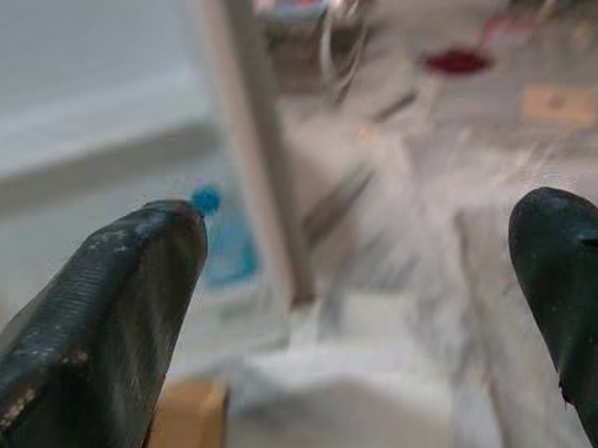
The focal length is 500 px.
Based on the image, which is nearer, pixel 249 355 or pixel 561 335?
pixel 561 335

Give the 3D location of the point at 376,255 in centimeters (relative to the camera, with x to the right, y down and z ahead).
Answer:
(17.1, 6.9, 110.3)

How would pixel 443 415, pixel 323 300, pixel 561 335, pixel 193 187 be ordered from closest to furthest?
pixel 561 335 → pixel 193 187 → pixel 443 415 → pixel 323 300

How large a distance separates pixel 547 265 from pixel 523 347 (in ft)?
3.020

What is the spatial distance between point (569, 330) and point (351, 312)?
3.092ft

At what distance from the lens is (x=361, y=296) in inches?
40.60

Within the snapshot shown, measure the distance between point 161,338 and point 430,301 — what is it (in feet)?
3.175

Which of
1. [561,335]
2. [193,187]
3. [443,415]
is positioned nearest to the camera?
[561,335]

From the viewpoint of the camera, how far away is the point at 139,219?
84 millimetres

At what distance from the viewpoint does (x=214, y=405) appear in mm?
885

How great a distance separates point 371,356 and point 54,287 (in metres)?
0.913

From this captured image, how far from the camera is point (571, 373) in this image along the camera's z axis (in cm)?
7.9

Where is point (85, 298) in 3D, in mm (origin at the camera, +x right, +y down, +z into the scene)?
(-27, 9, 64)

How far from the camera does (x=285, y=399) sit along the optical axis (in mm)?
906

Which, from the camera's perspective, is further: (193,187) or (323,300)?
(323,300)

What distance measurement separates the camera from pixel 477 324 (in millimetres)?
948

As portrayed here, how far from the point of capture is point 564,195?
0.303 feet

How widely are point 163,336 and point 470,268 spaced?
3.390ft

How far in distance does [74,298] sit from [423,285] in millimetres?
1010

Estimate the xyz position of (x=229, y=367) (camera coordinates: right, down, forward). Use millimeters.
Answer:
(-129, 267, 960)

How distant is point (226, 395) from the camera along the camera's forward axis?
3.008 ft

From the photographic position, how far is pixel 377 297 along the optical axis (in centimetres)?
102.3

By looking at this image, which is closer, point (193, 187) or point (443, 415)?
point (193, 187)
